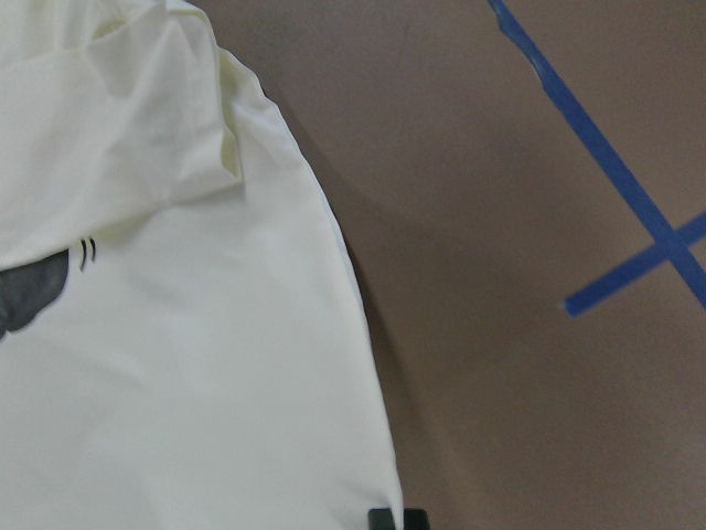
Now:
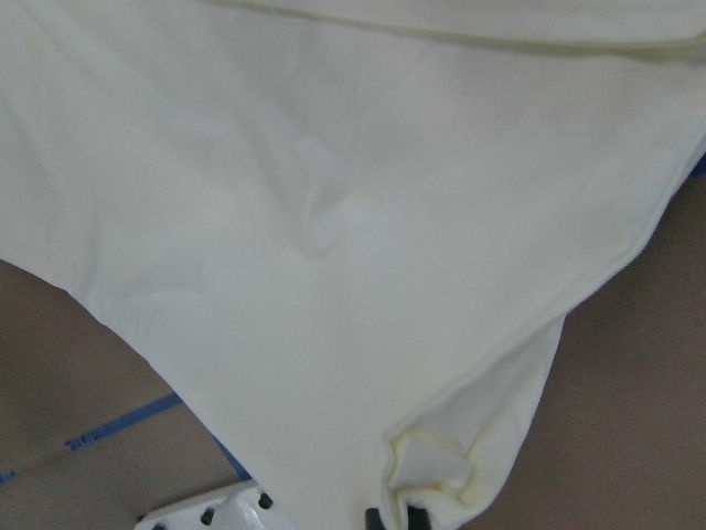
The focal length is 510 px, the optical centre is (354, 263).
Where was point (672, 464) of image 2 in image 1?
out of view
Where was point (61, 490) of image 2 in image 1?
out of view
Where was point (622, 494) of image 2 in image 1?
out of view
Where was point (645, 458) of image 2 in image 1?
out of view
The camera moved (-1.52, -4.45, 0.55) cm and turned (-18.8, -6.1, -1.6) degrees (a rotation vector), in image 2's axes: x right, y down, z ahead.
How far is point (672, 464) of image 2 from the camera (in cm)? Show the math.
In image 1: out of view, so can't triangulate
Depth ~ 26.3 cm
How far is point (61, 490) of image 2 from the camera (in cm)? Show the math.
In image 1: out of view, so can't triangulate
Depth ~ 45.2 cm
